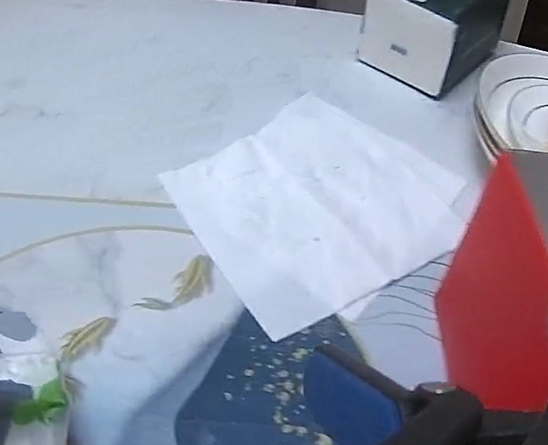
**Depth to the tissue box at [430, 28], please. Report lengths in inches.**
19.2

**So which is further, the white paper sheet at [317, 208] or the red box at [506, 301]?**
white paper sheet

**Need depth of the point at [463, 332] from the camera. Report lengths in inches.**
12.5

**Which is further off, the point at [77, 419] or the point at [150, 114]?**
point at [150, 114]

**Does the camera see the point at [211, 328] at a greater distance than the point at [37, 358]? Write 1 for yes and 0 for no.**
1

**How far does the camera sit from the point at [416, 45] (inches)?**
19.9

